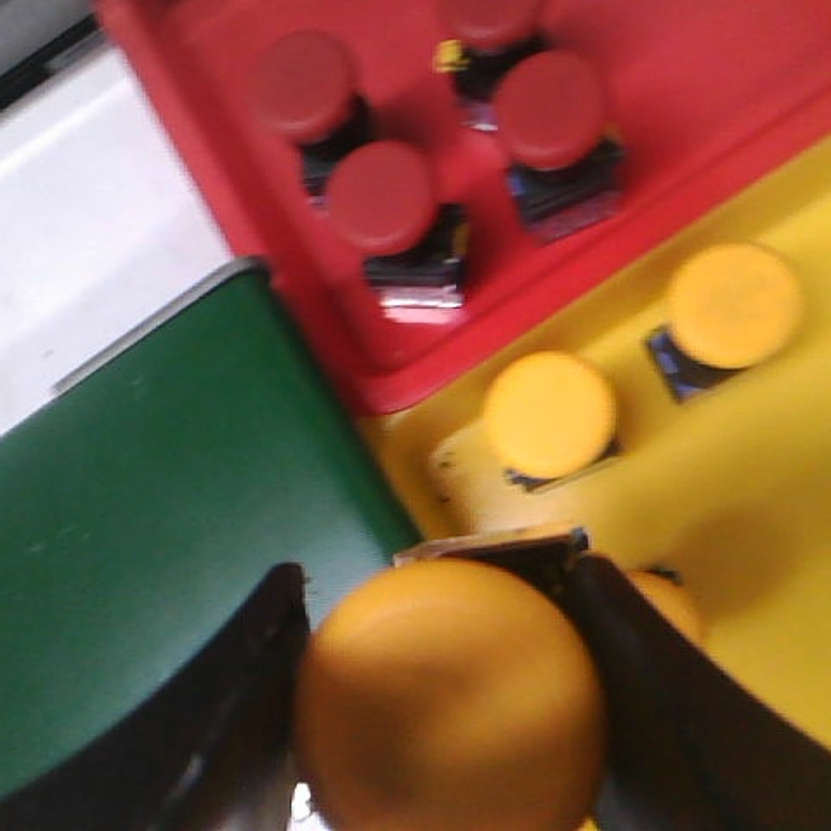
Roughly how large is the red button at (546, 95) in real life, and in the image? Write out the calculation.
Actual size ≈ 3.7 cm
Opposite edges: (538, 53), (561, 167)
Size in the image = √((561 - 538)² + (167 - 53)²) = 116 px
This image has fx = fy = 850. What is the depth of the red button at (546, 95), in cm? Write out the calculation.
Depth = focal length · actual size / size in the image = 850 · 3.7 / 116 = 27.1 cm
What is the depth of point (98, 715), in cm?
26.9
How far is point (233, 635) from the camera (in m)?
0.093
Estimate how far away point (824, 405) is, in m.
0.315
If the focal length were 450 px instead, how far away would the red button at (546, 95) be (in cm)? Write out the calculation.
Depth = focal length · actual size / size in the image = 450 · 3.7 / 116 = 14.4 cm
